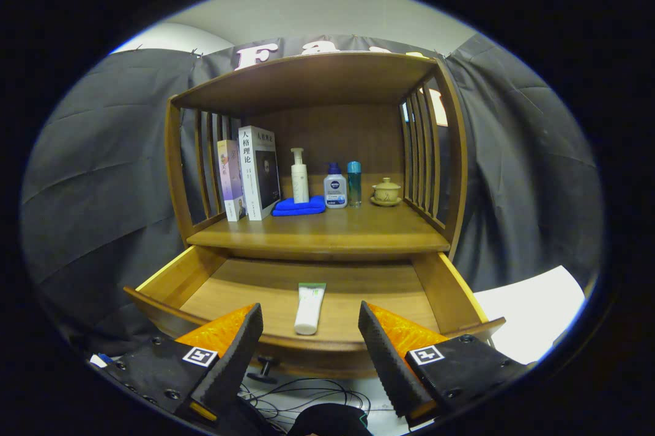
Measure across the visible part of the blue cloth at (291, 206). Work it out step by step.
Real size ≈ 12.8 cm
Edge pixels: (273, 208), (324, 204)
Size in the image = √((324 − 273)² + (208 − 204)²) = 51 px
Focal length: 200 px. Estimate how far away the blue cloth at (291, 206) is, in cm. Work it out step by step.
Distance from the camera = focal length × real size / size in the image = 200 × 12.8 / 51 = 50.2 cm
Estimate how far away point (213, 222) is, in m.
0.475
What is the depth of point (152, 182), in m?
0.684
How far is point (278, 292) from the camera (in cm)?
36.2
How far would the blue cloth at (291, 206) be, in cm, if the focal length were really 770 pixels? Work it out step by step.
Distance from the camera = focal length × real size / size in the image = 770 × 12.8 / 51 = 193.3 cm
